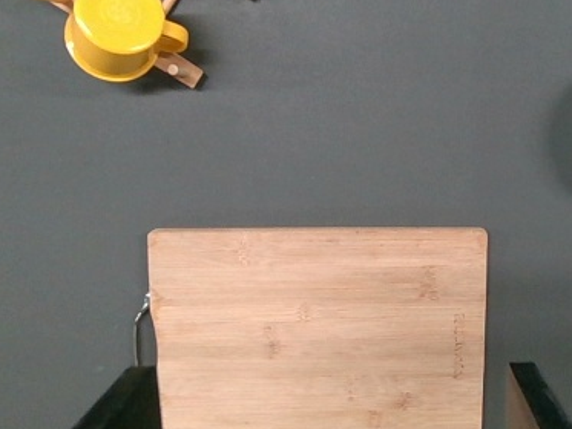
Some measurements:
camera depth of the wooden cutting board at [324, 308] = 0.594 m
